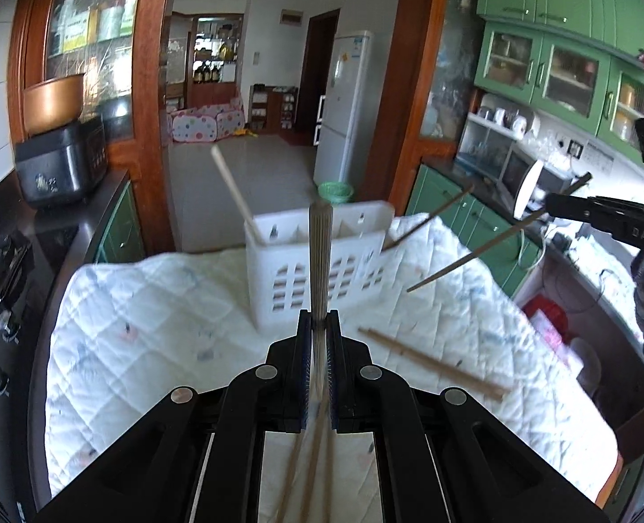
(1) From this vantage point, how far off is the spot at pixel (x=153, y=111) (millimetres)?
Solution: Approximately 701 millimetres.
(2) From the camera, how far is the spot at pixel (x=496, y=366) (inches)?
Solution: Roughly 13.2 inches.
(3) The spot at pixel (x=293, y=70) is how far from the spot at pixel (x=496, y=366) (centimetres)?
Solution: I get 456.8 centimetres.
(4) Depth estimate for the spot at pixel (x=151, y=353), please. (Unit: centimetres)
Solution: It's about 28.5 centimetres away.
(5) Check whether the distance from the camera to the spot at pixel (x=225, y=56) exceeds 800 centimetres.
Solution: no
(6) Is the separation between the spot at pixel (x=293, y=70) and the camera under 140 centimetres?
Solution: no
